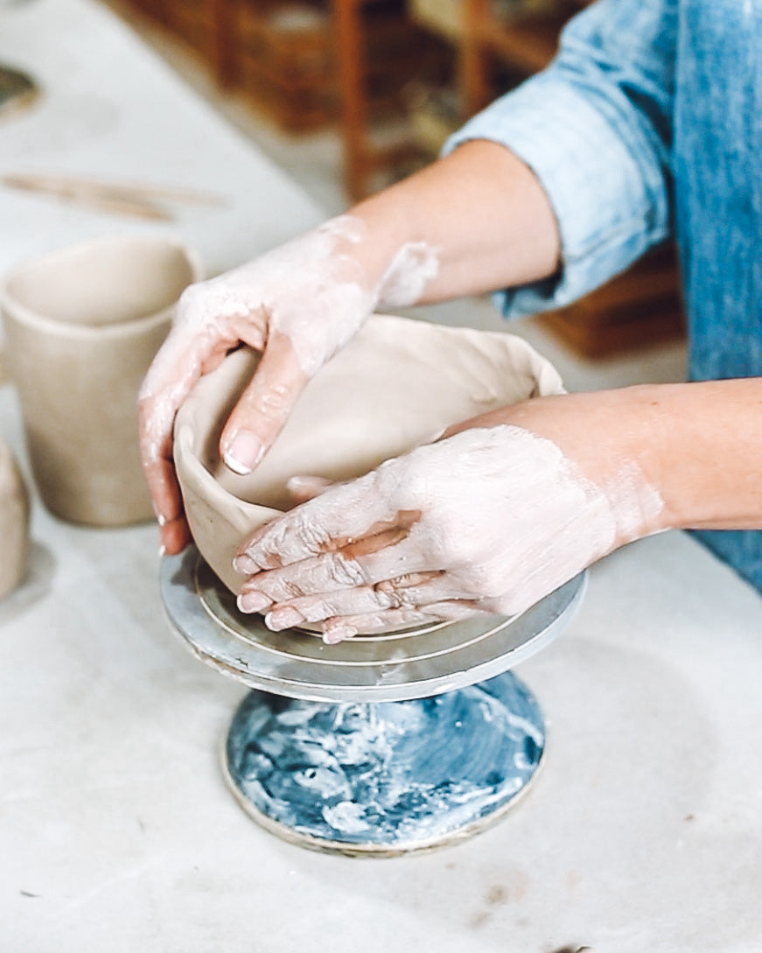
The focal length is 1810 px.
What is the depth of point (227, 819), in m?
0.820
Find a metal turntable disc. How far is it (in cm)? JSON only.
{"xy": [355, 655], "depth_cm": 77.0}
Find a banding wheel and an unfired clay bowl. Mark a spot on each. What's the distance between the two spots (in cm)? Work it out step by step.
Banding wheel: pixel (373, 718), depth ≈ 82.2 cm
Unfired clay bowl: pixel (343, 418), depth ≈ 86.1 cm
Difference in the image plane ≈ 13.8 cm
Depth difference = 86.1 − 82.2 = 3.9 cm
Distance = √(difference in the image plane² + depth difference²) = √(13.8² + 3.9²) = 14.3 cm
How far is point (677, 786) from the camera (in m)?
0.822
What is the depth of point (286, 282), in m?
0.859
